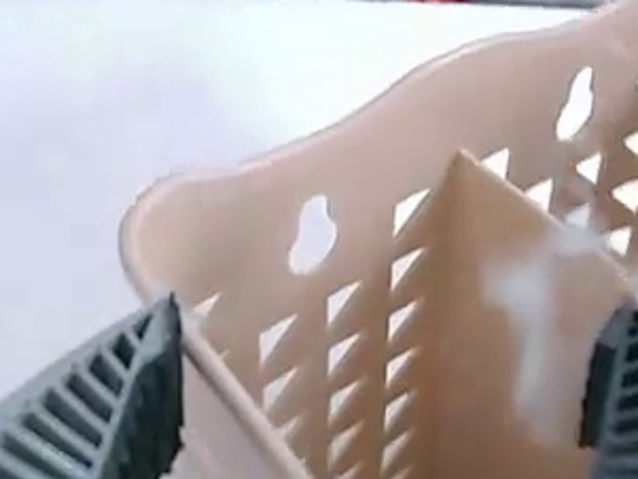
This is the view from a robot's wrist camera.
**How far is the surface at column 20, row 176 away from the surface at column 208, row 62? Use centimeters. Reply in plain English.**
6.4 cm

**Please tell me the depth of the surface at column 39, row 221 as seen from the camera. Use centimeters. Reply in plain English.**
It's roughly 24.8 cm from the lens.

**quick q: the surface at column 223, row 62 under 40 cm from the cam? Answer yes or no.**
yes

